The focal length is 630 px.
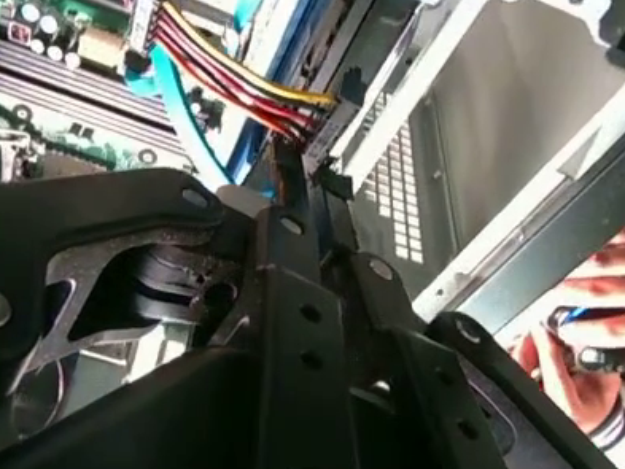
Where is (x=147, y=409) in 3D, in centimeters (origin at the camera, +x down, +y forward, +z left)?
(2.0, 7.2, 1.9)

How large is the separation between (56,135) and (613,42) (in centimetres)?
30.5

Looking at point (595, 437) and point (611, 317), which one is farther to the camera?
point (595, 437)

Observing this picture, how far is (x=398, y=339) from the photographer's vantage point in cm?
10.1

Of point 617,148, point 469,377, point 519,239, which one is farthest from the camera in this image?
point 519,239

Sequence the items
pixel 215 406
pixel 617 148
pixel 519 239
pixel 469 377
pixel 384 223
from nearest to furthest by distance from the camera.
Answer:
pixel 215 406
pixel 469 377
pixel 617 148
pixel 519 239
pixel 384 223

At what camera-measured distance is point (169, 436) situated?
0.231 ft

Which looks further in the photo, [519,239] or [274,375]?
[519,239]

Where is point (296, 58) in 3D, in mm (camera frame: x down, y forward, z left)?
(-47, 169, 4)

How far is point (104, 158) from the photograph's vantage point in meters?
0.369

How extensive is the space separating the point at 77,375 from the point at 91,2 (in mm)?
259

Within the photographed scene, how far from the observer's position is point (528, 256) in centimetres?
18.2

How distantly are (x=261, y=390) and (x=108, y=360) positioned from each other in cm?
41.1

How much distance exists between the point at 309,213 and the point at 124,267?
0.144ft

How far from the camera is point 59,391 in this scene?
40.0cm

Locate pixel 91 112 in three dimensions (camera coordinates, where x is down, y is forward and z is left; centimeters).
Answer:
(-6.8, 33.7, 12.2)

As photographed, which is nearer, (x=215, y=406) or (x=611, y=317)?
(x=215, y=406)

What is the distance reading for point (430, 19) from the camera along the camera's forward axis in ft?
0.515

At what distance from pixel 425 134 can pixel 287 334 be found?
0.236 metres

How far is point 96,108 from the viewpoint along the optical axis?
33.5 cm

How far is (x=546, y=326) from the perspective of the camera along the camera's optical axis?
0.475 m

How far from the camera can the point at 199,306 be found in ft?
0.371

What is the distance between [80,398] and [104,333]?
35.7 cm
